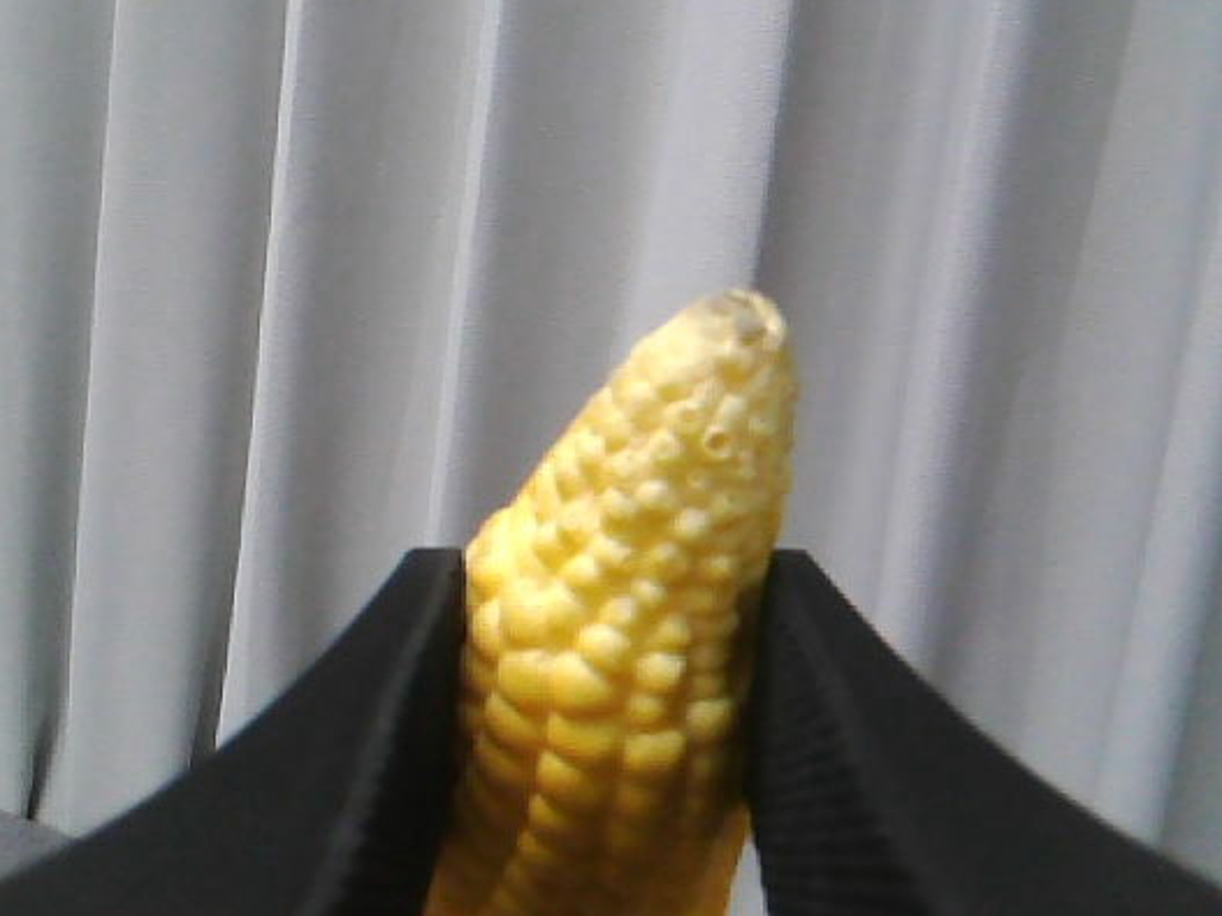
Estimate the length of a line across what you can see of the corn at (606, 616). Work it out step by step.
Physical span ≈ 2.6 cm
Opposite edges: (468, 599), (751, 635)
Span in the image = √((751 − 468)² + (635 − 599)²) = 285 px
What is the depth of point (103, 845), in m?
0.07
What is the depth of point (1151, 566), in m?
0.57
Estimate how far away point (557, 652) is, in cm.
9.3
